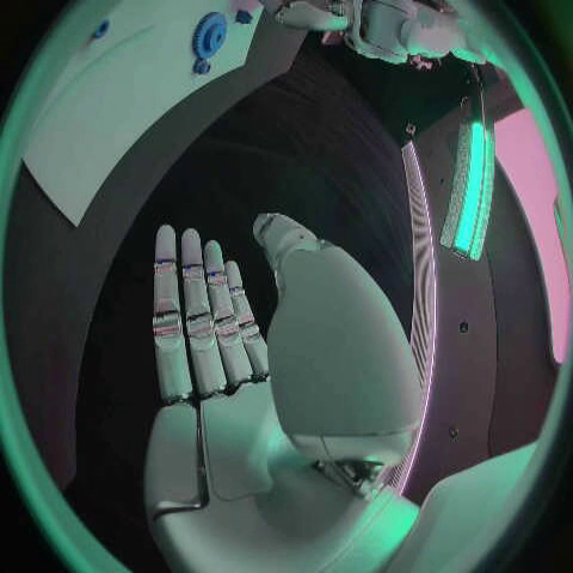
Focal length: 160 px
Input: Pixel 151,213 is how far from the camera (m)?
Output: about 0.228 m
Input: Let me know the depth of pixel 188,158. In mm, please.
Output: about 269 mm
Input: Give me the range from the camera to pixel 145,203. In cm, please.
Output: about 22.0 cm
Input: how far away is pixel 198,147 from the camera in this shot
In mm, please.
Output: about 286 mm
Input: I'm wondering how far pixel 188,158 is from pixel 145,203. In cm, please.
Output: about 12.1 cm
